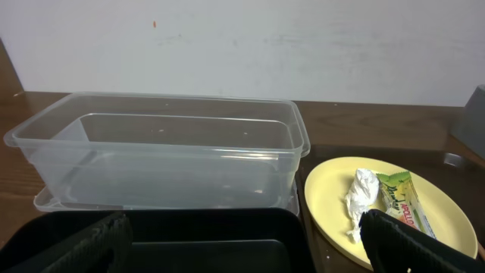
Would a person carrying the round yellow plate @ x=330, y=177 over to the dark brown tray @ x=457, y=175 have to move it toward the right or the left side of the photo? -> Right.
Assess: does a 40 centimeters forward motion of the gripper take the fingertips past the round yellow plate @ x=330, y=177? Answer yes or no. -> Yes.
